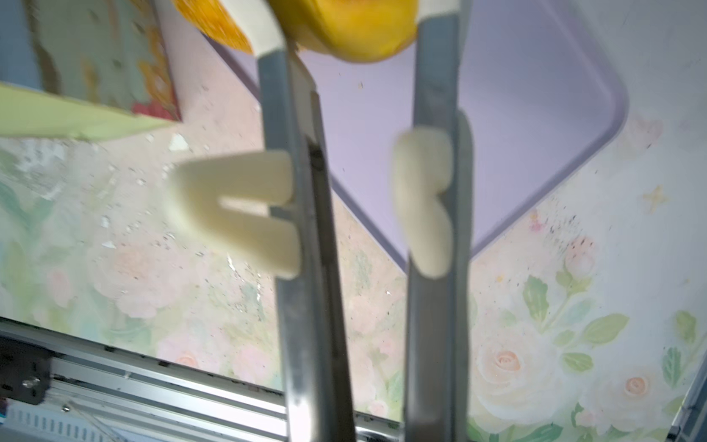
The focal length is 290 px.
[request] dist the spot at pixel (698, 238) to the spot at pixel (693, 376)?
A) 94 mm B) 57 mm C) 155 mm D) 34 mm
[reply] C) 155 mm
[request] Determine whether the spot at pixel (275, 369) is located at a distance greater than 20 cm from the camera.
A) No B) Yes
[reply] B) Yes
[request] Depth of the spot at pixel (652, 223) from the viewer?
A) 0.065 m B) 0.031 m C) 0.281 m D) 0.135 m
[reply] C) 0.281 m
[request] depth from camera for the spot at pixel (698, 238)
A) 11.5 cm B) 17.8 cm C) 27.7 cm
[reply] C) 27.7 cm
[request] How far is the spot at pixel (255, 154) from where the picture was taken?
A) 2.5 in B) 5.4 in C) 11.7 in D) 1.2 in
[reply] A) 2.5 in
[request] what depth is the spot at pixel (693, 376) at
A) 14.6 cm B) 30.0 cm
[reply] B) 30.0 cm
